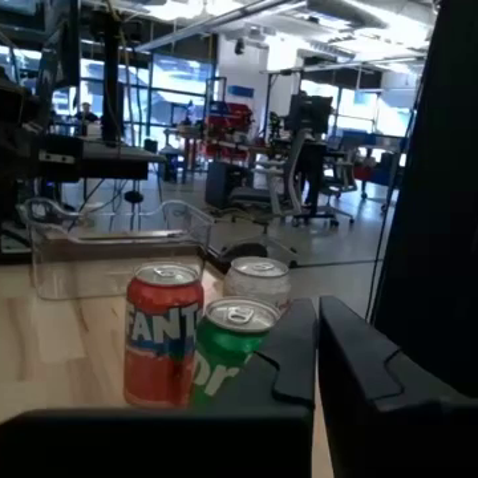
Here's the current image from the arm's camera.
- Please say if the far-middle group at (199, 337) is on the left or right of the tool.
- Left
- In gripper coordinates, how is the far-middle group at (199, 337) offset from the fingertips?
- 5.4 cm to the left; 11.0 cm down; 15.8 cm forward
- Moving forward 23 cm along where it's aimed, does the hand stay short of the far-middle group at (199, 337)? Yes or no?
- No
